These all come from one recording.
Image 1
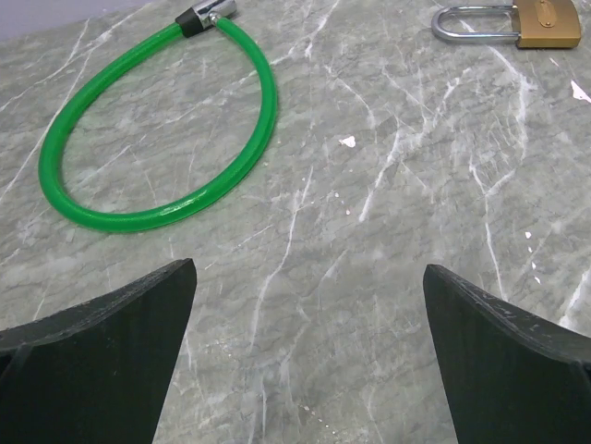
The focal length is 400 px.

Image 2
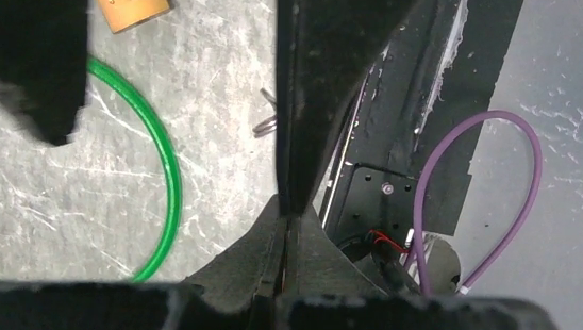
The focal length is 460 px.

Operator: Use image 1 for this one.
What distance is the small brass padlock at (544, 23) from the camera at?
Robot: About 30.6 centimeters.
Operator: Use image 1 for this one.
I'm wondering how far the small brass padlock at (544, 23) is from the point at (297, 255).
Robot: Best guess: 27.6 centimeters.
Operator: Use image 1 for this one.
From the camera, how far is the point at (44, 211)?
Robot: It's about 30.5 centimeters away.
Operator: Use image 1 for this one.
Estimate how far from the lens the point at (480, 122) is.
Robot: The depth is 28.3 centimeters.
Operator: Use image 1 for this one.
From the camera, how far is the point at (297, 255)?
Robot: It's roughly 25.1 centimeters from the lens.
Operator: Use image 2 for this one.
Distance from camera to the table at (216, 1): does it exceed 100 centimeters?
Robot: no
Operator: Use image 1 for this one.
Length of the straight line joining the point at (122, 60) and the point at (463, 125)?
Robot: I get 30.5 centimeters.
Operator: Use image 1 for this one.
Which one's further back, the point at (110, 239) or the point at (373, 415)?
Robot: The point at (110, 239), by depth.
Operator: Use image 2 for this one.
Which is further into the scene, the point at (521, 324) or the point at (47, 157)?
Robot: The point at (47, 157) is more distant.
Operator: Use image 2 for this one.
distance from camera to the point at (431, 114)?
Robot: Around 42.7 centimeters.
